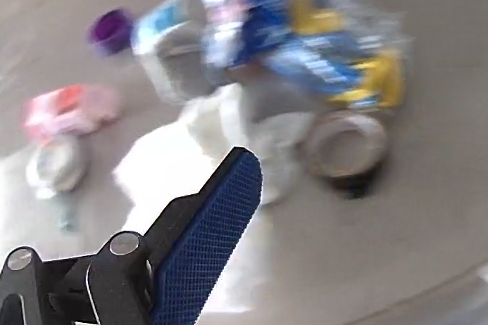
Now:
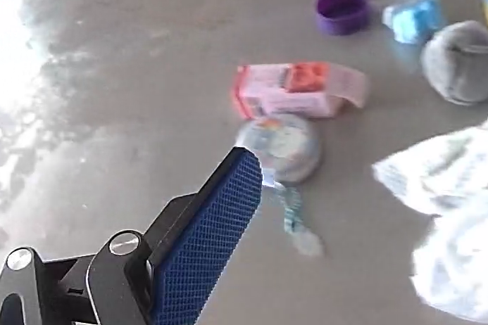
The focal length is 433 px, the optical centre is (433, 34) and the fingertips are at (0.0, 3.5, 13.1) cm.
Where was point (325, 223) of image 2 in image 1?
[88, 223]
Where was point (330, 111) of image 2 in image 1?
[92, 125]
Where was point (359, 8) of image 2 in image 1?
[125, 26]
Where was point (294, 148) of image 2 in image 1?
[61, 162]
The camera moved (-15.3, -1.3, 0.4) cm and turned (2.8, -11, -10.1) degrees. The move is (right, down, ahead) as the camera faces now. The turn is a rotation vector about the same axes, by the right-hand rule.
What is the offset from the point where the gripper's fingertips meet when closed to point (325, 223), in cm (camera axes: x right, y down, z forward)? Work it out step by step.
In image 1: (88, 223)
Lens distortion: too large to triangulate
Depth ~ 24.2 cm
Right of the camera ~ -6.6 cm
Down from the camera ~ 11.6 cm
From the fingertips = (right, down, depth) - fingertips = (-6.6, 11.6, 24.2) - (0.0, 3.5, 13.1) = (-6.6, 8.1, 11.1) cm
Would the fingertips close on that exact spot? no
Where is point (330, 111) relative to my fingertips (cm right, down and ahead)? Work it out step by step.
In image 1: (92, 125)
Lens distortion: too large to triangulate
Depth ~ 29.7 cm
Right of the camera ~ -7.3 cm
Down from the camera ~ 5.5 cm
From the fingertips = (right, down, depth) - fingertips = (-7.3, 5.5, 29.7) - (0.0, 3.5, 13.1) = (-7.3, 2.0, 16.6) cm
Would the fingertips close on that exact spot? no
